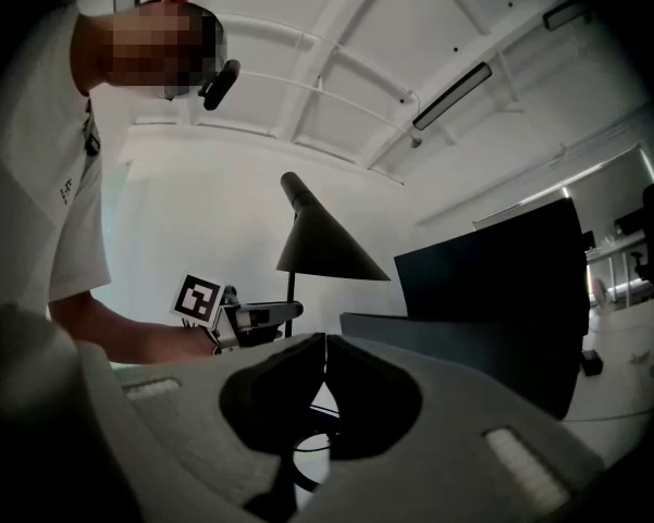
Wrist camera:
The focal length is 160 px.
Measured in 3D, the distance from the point at x=334, y=139 to the point at x=442, y=277 is 2.90 metres.
Measured in 3D, the distance from the point at x=287, y=228 to the point at x=431, y=189 is 2.95 metres.
Measured in 3D, the distance from the point at x=347, y=294 to the point at x=338, y=116 is 2.60 metres.
